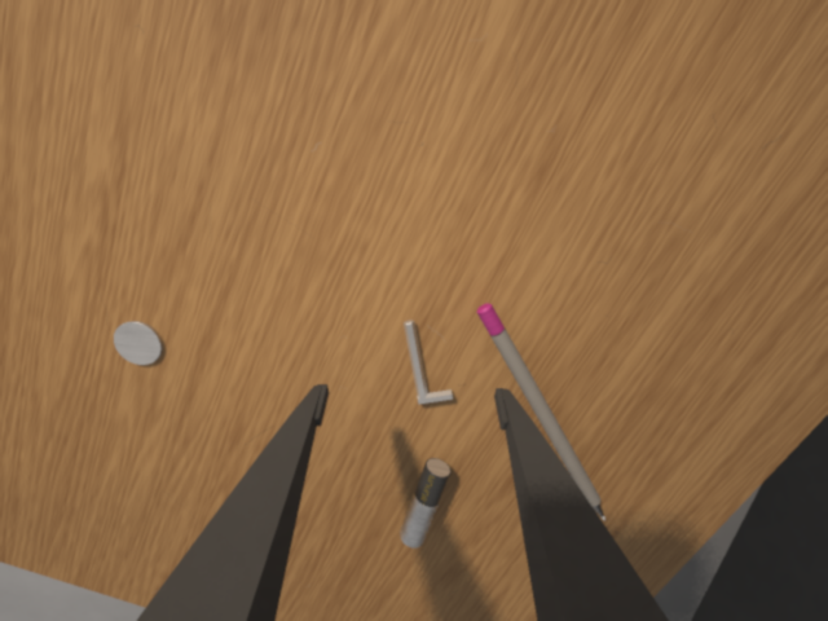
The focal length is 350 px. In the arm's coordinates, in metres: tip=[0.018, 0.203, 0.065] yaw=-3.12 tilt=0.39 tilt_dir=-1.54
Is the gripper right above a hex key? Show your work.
Hex key: at (418, 368)
Where the gripper would land: (412, 353)
Error right in the picture ~ 0.003 m
Error up in the picture ~ -0.008 m
Picture right, in the arm's axes = (cos(yaw), sin(yaw)) = (cos(-3.12), sin(-3.12)) = (-1.000, -0.022)
Picture up, in the arm's axes = (-sin(yaw), cos(yaw)) = (0.022, -1.000)
Move = error right * picture right + error up * picture up = 0.003 * (-1.000, -0.022) + (-0.008) * (0.022, -1.000) = (-0.003, 0.008) m
Target = tip + move = (0.018, 0.203) + (-0.003, 0.008) = (0.015, 0.211) m
Length of the move = sqrt((-0.003)**2 + 0.008**2) = 0.009 m
Lined up (within 0.02 m)? 0.009 < 0.02, so yes
